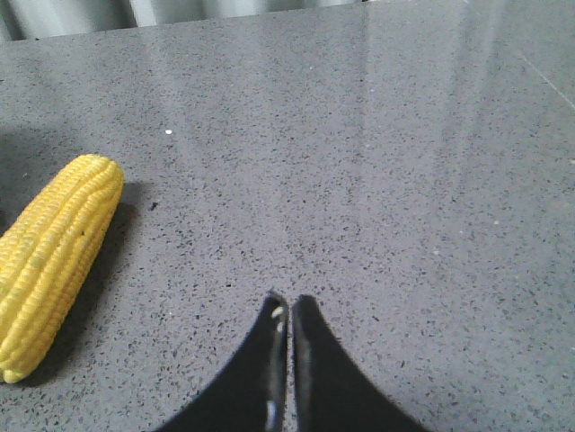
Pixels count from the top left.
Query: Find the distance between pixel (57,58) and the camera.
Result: In this image, the depth of pixel (57,58) is roughly 51.9 cm.
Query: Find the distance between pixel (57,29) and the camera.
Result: In this image, the depth of pixel (57,29) is roughly 57.7 cm.
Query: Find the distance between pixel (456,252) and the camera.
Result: In this image, the depth of pixel (456,252) is roughly 27.6 cm.
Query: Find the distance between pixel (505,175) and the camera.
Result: In this image, the depth of pixel (505,175) is roughly 32.4 cm.
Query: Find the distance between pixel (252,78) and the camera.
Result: In this image, the depth of pixel (252,78) is roughly 45.6 cm.
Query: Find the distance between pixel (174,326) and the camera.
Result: In this image, the depth of pixel (174,326) is roughly 25.1 cm.
